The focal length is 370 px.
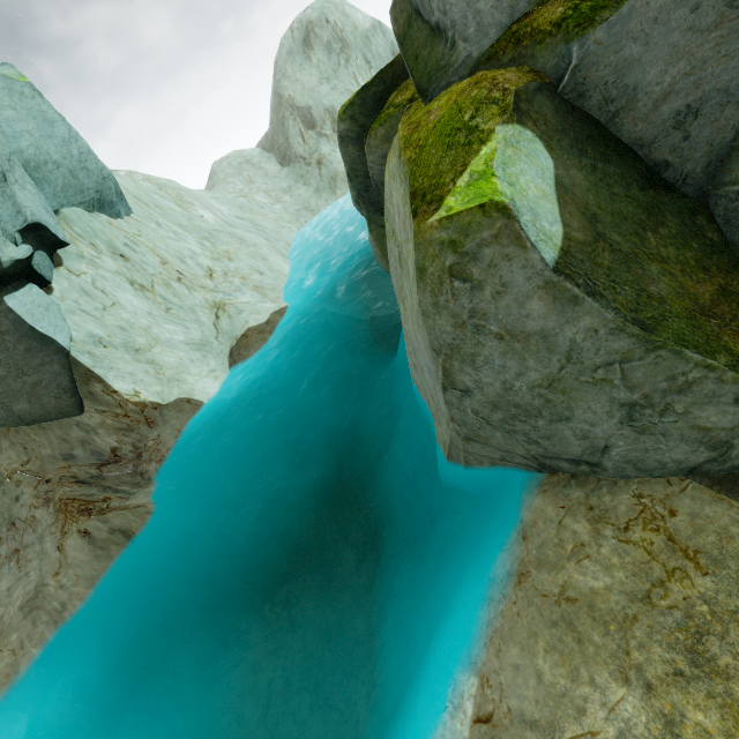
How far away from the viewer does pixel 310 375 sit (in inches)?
695

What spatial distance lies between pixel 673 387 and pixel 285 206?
33662 mm

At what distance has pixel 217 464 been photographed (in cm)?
1474

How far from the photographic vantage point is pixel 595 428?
5.40 m

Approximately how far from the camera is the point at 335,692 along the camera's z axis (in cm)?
1101

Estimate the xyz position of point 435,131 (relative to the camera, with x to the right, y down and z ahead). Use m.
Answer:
(0.95, -3.40, 5.27)

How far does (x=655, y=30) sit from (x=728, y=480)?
5.88m

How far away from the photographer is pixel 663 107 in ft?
15.4

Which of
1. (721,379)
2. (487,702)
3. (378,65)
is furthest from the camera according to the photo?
(378,65)

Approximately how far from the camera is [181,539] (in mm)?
12703

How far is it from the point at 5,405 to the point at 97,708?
969 centimetres

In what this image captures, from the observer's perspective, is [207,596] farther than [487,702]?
Yes

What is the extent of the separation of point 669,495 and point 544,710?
3.42 m

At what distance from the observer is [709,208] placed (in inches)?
202

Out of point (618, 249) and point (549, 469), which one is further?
point (549, 469)

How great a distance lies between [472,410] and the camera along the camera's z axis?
6.19m

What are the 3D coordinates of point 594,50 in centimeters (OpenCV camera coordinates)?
(268, -380, 440)

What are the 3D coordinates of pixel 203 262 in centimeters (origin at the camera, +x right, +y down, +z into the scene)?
(-927, -598, 2067)

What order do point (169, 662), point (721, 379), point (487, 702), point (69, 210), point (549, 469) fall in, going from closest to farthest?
point (721, 379)
point (487, 702)
point (549, 469)
point (169, 662)
point (69, 210)

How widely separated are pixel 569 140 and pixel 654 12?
4.41ft

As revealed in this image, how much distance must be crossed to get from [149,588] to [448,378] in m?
12.4

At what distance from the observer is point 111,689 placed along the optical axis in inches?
417

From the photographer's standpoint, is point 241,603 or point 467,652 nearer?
point 467,652
